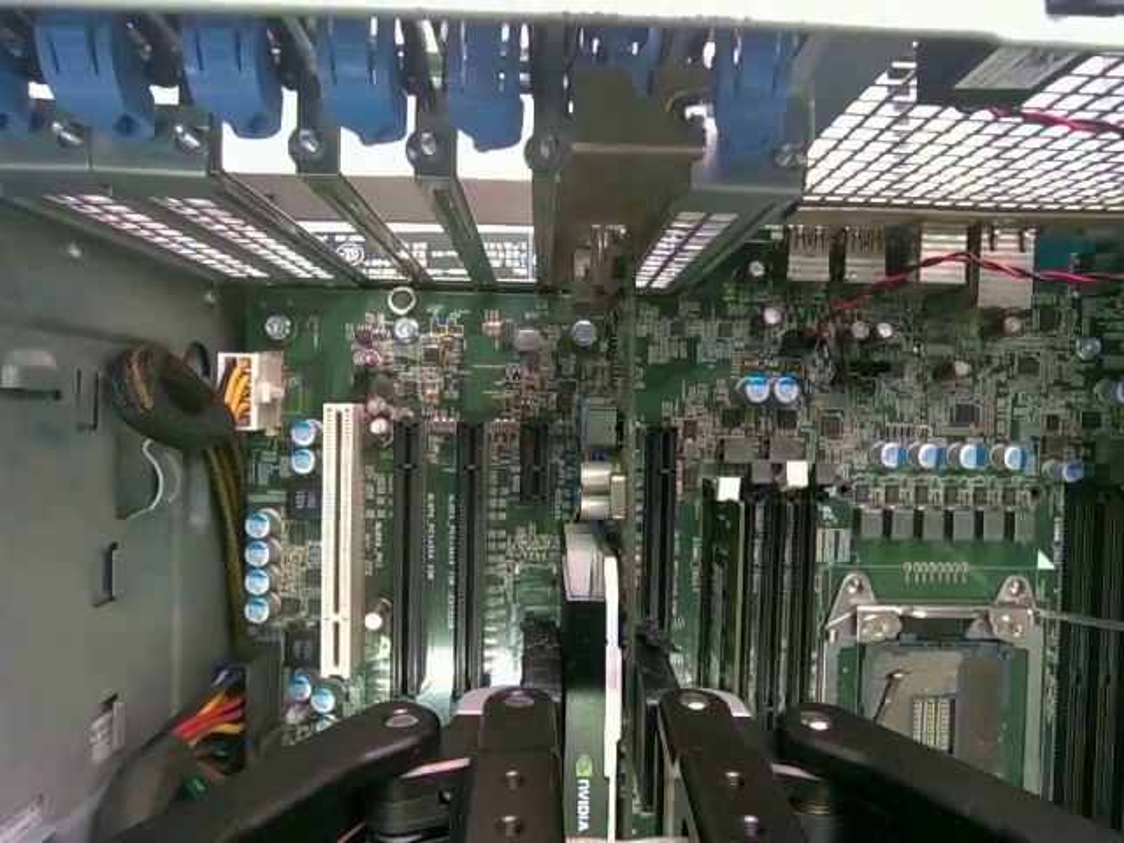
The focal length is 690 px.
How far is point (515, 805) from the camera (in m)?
0.077
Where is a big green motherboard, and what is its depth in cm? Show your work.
Location: (856, 518)
Opposite edges: (251, 497), (1095, 549)
Apparent span = √((1095 − 251)² + (549 − 497)²) = 846 px
Actual span ≈ 28.3 cm
Depth = focal length × actual span / apparent span = 690 × 28.3 / 846 = 23.1 cm
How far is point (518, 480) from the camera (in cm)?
22.9
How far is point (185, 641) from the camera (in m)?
0.203
